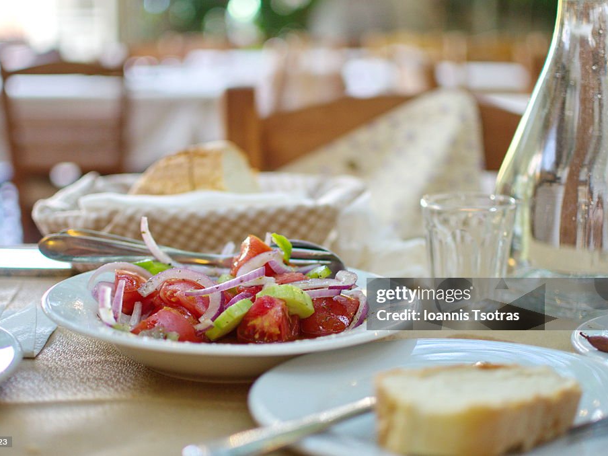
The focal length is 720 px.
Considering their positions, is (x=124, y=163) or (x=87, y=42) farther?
(x=87, y=42)

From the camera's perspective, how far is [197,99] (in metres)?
2.70

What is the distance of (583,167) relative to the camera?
0.70m

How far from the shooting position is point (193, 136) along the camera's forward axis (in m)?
2.71

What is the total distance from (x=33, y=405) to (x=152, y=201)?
0.41m

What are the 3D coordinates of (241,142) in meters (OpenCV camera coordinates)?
(-0.14, -0.19, 1.55)

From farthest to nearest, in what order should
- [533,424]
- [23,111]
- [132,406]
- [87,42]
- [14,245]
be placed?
[87,42], [23,111], [14,245], [132,406], [533,424]

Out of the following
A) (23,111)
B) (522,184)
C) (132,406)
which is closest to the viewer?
(132,406)

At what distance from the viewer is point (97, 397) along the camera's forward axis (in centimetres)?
50

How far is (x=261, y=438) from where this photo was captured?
0.34m

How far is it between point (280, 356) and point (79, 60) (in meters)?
2.41

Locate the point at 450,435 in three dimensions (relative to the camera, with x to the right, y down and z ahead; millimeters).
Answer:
(71, 101, 350)

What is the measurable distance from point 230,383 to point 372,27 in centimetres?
919

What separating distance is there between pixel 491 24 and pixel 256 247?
8.30 meters

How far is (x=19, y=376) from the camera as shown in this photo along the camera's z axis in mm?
530

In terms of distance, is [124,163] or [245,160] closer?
[245,160]

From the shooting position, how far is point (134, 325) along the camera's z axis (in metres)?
0.55

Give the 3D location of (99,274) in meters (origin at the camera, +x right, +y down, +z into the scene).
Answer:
(-0.17, 0.04, 0.61)

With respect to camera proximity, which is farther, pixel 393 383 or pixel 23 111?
pixel 23 111

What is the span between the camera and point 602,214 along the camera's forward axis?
692mm

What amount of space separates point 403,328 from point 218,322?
0.45 feet

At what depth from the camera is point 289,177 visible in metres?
1.10
